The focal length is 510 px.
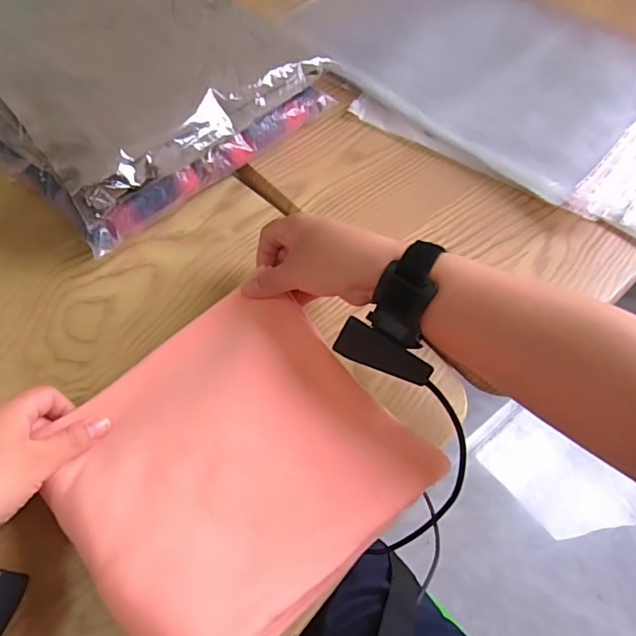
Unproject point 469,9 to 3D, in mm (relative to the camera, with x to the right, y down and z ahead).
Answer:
(184, -373, 631)

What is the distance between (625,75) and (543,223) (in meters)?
0.254

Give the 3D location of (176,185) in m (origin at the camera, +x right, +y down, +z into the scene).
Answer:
(-0.124, -0.116, 0.451)

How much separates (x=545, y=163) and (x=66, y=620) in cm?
54.1

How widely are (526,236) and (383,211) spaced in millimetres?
136

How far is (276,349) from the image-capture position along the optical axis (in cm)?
37.5

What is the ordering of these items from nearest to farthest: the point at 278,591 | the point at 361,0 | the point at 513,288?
the point at 278,591, the point at 513,288, the point at 361,0

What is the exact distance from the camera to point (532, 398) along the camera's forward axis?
31.3cm

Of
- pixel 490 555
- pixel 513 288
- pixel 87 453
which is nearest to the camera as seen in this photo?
pixel 513 288

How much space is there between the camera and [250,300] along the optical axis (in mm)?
398

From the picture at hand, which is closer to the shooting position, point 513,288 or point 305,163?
point 513,288

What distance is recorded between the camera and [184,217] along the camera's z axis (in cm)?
47.5

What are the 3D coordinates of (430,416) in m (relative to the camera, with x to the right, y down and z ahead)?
(0.088, 0.077, 0.390)

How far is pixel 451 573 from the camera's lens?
100.2cm

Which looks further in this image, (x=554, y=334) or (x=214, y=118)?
(x=214, y=118)

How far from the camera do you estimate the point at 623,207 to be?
47.3 centimetres

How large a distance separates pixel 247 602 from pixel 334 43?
0.539 m

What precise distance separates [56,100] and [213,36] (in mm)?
151

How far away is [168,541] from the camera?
27.3 cm

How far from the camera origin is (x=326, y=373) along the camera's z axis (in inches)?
14.68

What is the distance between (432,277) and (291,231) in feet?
0.387

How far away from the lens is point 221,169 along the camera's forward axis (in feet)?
1.557

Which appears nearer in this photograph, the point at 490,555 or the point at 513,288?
the point at 513,288
